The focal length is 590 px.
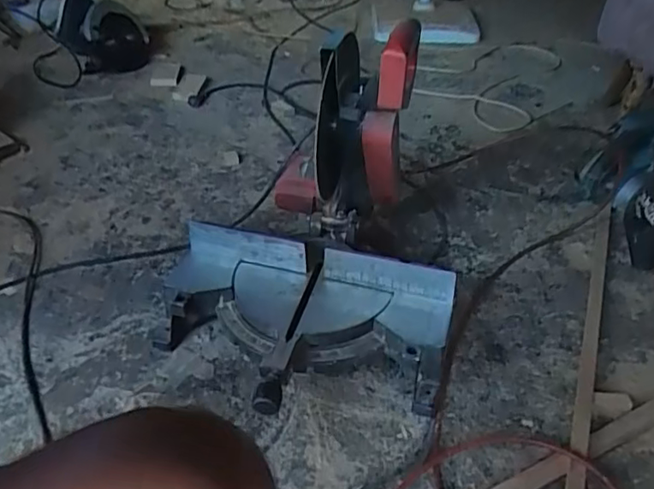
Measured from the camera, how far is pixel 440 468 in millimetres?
781

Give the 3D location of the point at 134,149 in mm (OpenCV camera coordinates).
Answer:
(-470, -233, 1447)

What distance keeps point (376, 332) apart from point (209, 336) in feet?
0.921

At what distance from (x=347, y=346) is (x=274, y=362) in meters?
0.119

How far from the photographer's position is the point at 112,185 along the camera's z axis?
52.96 inches

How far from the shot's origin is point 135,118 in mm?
1588

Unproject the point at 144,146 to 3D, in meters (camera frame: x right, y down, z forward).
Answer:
(-0.446, -0.239, 1.444)

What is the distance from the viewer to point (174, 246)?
1.155 metres

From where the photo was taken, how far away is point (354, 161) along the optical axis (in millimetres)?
948

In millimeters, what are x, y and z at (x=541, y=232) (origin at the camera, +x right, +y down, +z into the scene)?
(427, -23, 1177)

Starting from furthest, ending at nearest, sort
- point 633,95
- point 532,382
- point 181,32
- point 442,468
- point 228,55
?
point 181,32 > point 228,55 > point 633,95 > point 532,382 > point 442,468

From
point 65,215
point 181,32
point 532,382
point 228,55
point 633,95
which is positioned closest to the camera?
point 532,382

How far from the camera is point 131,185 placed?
4.381ft

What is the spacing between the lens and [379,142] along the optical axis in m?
0.889

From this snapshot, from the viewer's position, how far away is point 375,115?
2.888 feet

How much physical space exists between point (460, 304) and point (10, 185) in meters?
0.985

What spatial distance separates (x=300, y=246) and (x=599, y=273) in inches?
22.45

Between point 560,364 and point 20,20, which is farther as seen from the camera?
point 20,20

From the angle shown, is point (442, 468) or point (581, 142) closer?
point (442, 468)

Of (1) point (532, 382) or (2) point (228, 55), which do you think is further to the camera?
(2) point (228, 55)

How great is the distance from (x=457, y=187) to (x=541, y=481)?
70.0 cm

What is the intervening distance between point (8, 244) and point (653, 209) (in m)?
1.213

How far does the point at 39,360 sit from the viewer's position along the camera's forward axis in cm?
92.9
